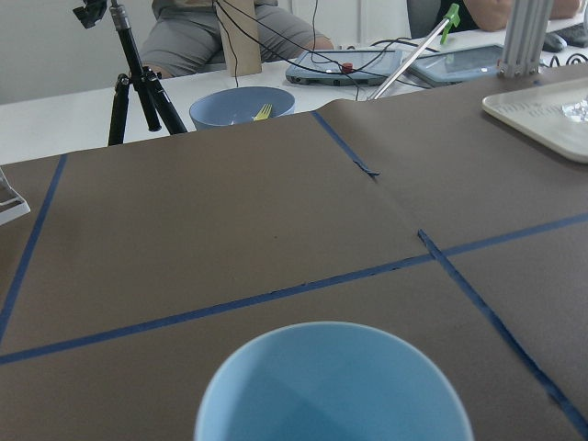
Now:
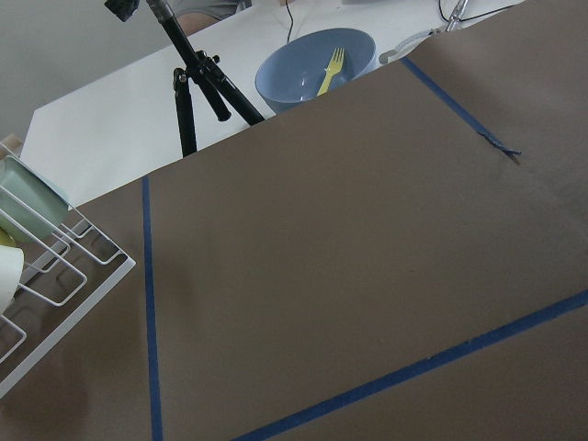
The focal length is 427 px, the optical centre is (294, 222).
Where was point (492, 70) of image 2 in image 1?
[375, 127]
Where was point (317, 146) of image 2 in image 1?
[226, 153]
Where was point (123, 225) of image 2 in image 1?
[29, 184]
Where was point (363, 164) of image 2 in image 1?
[259, 169]
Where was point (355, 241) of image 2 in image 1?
[236, 214]
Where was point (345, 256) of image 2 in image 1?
[224, 223]
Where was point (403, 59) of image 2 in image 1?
[312, 111]
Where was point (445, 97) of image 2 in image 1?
[336, 138]
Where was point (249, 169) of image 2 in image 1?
[163, 160]
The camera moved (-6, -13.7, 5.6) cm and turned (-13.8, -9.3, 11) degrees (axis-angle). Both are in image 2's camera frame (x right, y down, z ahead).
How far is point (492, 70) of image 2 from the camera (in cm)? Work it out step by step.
In image 1: (375, 127)
Lens distortion: small
With the camera's turn undone = (375, 127) rotated by (13.8, 9.3, -11) degrees = (428, -20)
Parallax in y = -20 - 70 = -90 px
Pixels from centre = -20 - 222 = -242 px
Depth = (focal length · move down - pixels from centre · move ahead) / parallax = (427 · (-13.7) - (-242) · 5.6) / (-90) = (-5849.9 - (-1355.2)) / (-90) = -4494.7 / (-90) = 49.9 cm
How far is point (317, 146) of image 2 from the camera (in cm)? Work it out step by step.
In image 1: (226, 153)
Lens distortion: small
With the camera's turn undone = (226, 153) rotated by (13.8, 9.3, -11) degrees = (271, 52)
Parallax in y = 52 - 146 = -94 px
Pixels from centre = 52 - 222 = -170 px
Depth = (focal length · move down - pixels from centre · move ahead) / parallax = (427 · (-13.7) - (-170) · 5.6) / (-94) = (-5849.9 - (-952)) / (-94) = -4897.9 / (-94) = 52.1 cm
